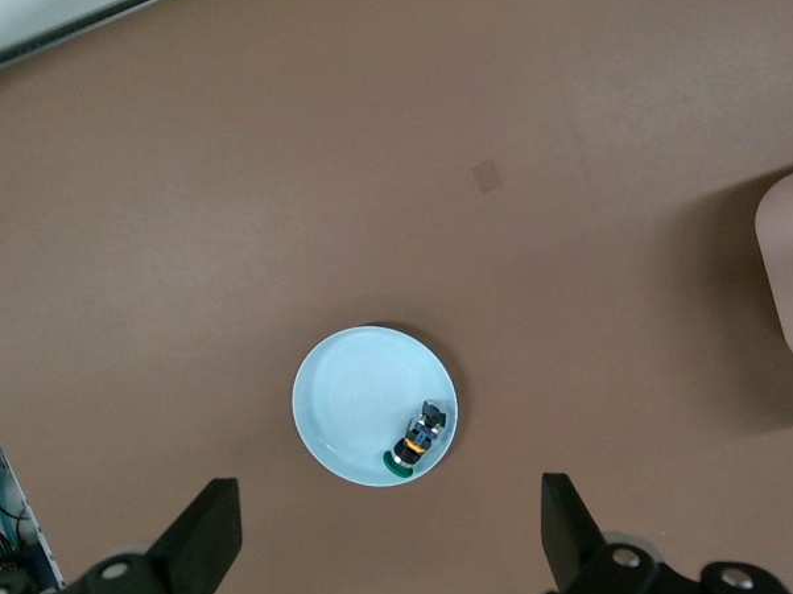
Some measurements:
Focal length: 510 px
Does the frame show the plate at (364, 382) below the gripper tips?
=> No.
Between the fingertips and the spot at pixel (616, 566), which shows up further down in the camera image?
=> The spot at pixel (616, 566).
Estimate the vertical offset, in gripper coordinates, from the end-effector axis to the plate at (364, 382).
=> 7.4 cm down.
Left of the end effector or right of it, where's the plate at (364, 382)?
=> Left.
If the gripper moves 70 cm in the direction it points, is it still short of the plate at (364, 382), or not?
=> No.
